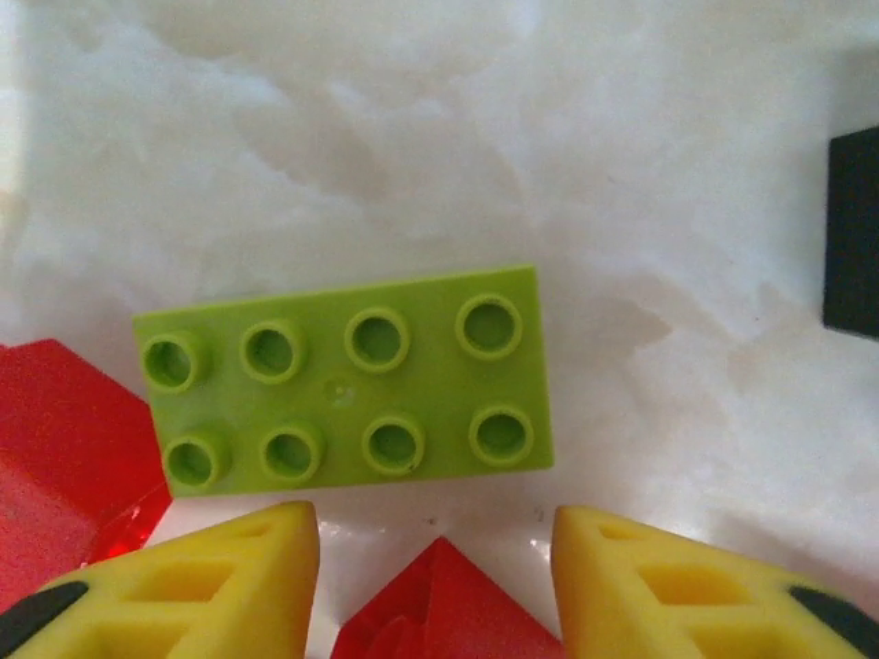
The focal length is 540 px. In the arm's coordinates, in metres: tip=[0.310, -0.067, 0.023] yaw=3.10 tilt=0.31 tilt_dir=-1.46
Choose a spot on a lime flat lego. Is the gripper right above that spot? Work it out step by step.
Lime flat lego: pixel (344, 378)
Going straight down, the gripper lands at: (437, 500)
Offset right in the image ≈ -0.013 m
Offset up in the image ≈ 0.028 m
Image right, in the arm's axes = (cos(yaw), sin(yaw)) = (cos(3.10), sin(3.10)) = (-0.999, 0.042)
Image up, in the arm's axes = (-sin(yaw), cos(yaw)) = (-0.042, -0.999)
Move = offset right × image right + offset up × image up = -0.013 × (-0.999, 0.042) + 0.028 × (-0.042, -0.999) = (0.012, -0.029) m
Target = tip + move = (0.310, -0.067) + (0.012, -0.029) = (0.322, -0.096) m
Distance to move = √(0.012² + (-0.029)²) = 0.031 m
Lined up (within 0.02 m)? 0.031 ≥ 0.02, so no
